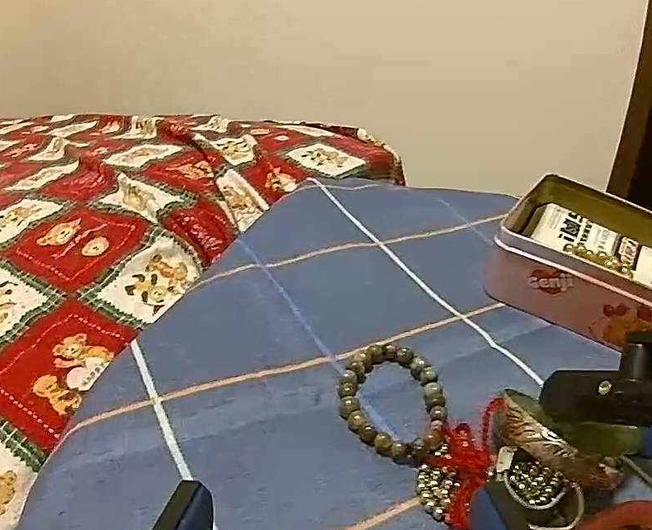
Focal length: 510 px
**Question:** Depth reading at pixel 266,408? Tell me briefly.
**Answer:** Estimated at 0.7 feet.

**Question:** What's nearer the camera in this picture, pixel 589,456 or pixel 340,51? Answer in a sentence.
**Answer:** Pixel 589,456 is nearer the lens.

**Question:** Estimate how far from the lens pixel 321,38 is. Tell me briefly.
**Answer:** 4.8 feet from the camera.

